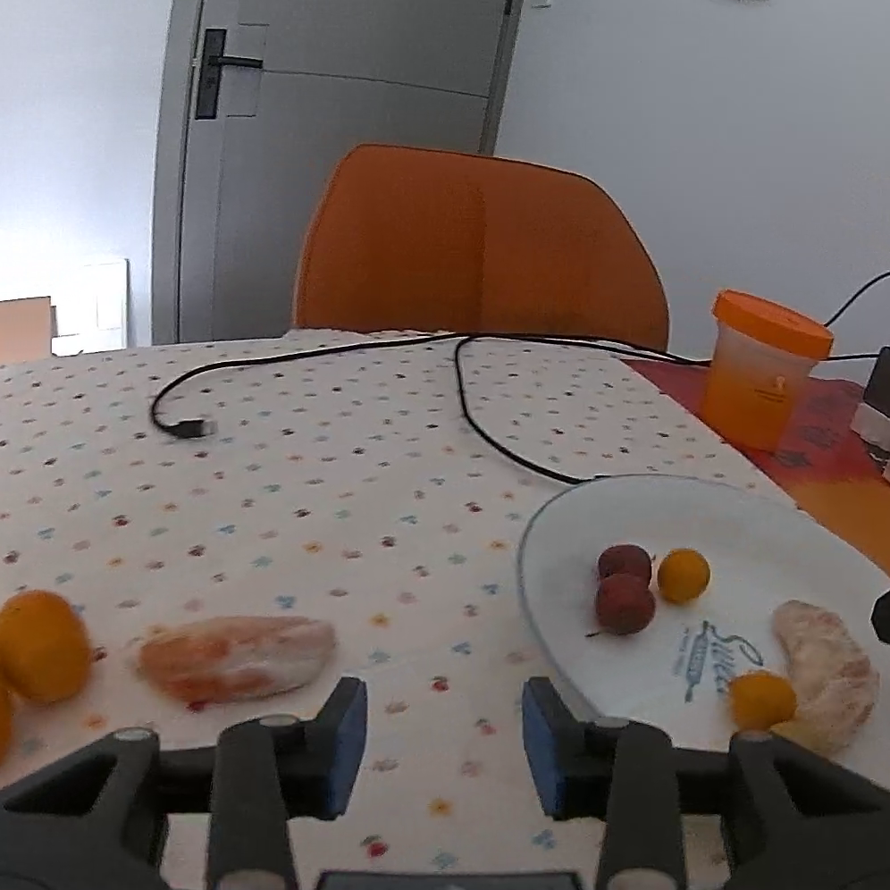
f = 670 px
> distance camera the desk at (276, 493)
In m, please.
0.328 metres
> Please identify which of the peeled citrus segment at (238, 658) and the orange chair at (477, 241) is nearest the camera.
the peeled citrus segment
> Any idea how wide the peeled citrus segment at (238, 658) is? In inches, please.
1.2 inches
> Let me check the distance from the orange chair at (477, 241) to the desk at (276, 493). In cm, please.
55.6 centimetres
